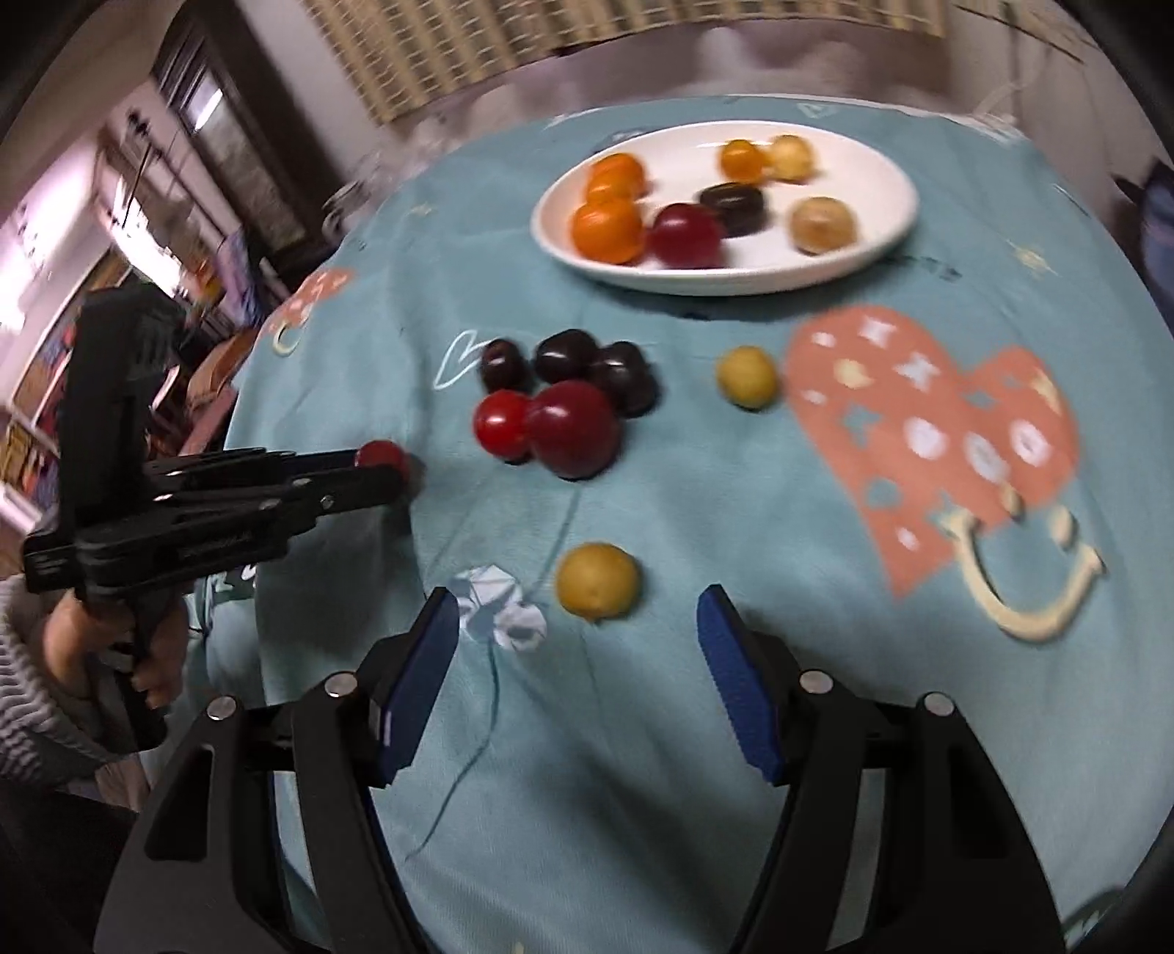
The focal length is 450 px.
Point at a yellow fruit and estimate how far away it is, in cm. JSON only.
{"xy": [596, 584], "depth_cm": 14.4}
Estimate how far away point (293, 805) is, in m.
0.143
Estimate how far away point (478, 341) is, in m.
0.266
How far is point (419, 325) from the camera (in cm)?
30.2
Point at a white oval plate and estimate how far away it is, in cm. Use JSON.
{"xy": [679, 157], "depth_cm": 30.1}
